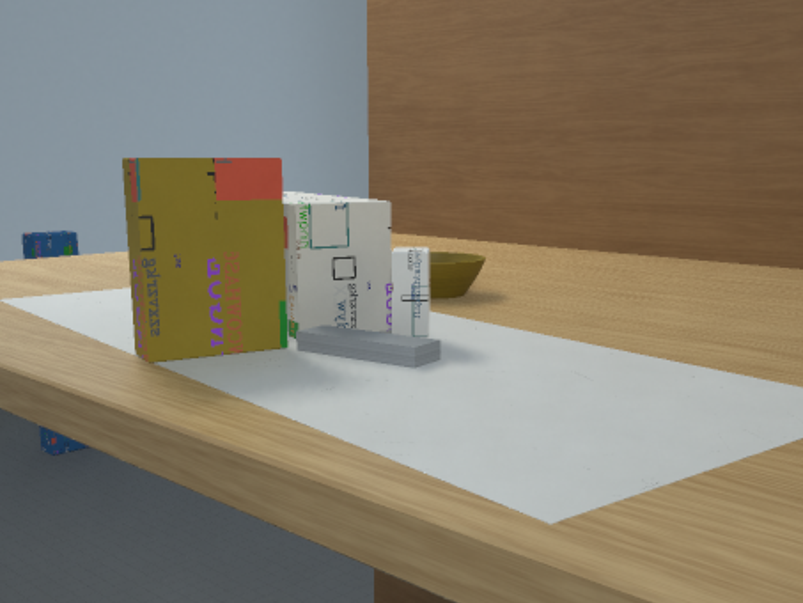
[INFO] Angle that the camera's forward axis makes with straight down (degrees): 81°
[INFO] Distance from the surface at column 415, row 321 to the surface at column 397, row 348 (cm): 5 cm
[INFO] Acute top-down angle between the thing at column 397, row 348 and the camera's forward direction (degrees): 54°
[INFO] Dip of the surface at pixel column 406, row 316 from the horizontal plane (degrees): 90°
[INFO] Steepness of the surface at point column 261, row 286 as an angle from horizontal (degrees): 90°
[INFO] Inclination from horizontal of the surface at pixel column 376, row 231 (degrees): 90°
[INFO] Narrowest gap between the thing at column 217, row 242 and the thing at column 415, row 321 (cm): 7 cm
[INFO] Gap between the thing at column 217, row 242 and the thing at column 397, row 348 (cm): 1 cm
